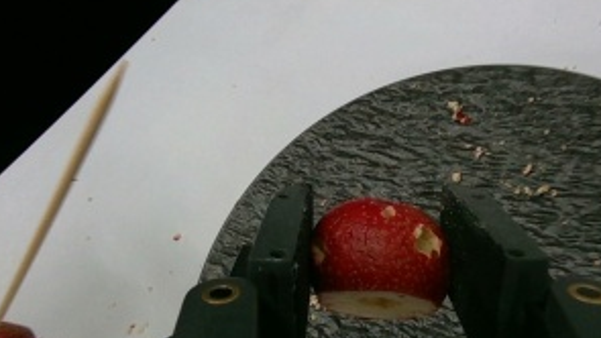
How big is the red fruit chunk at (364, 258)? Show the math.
Physical size ≈ 2.6 cm
Edge pixels: (314, 258), (447, 258)
Size in pixels = 447 − 314 = 133 px
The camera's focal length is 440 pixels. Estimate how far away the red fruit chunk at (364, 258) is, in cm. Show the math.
Distance = focal length × physical size / size in pixels = 440 × 2.6 / 133 = 8.6 cm
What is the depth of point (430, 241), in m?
0.09
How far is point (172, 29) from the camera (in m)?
0.42
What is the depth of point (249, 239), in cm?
20.7
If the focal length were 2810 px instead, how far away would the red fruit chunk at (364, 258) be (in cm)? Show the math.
Distance = focal length × physical size / size in pixels = 2810 × 2.6 / 133 = 54.9 cm
